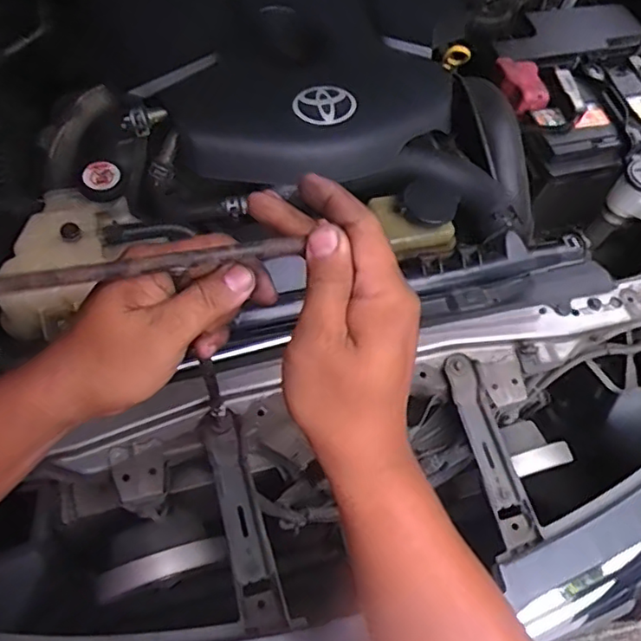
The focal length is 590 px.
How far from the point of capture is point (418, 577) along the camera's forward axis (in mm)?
305

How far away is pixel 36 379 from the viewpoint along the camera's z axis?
320 mm

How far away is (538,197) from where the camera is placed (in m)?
0.87

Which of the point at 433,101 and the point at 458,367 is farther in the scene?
the point at 433,101

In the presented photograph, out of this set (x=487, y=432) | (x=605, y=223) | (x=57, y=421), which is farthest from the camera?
(x=605, y=223)

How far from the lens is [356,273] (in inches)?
12.07

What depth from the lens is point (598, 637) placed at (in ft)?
4.91

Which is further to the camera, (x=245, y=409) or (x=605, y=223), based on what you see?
(x=605, y=223)

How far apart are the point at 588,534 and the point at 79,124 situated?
2.357 ft

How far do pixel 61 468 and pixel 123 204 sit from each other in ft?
0.91

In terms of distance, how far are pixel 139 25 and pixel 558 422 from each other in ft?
3.31

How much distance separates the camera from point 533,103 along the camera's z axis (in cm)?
85.2

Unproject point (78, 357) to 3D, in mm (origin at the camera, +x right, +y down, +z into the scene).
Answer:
(-129, 20, 313)

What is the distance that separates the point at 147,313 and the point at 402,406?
14.3 centimetres

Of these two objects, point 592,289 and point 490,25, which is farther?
point 490,25

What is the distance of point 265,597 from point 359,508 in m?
0.29

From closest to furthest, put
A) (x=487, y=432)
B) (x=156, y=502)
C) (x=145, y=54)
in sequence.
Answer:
(x=156, y=502), (x=487, y=432), (x=145, y=54)

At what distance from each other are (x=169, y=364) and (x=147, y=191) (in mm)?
467

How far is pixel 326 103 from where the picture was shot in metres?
0.70

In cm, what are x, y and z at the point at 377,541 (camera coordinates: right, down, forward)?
(3.0, 11.6, 30.8)

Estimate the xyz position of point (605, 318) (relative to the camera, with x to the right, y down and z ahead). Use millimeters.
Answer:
(331, -2, 691)

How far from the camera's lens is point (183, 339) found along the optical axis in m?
0.32

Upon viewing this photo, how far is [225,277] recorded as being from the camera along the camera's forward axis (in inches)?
13.13
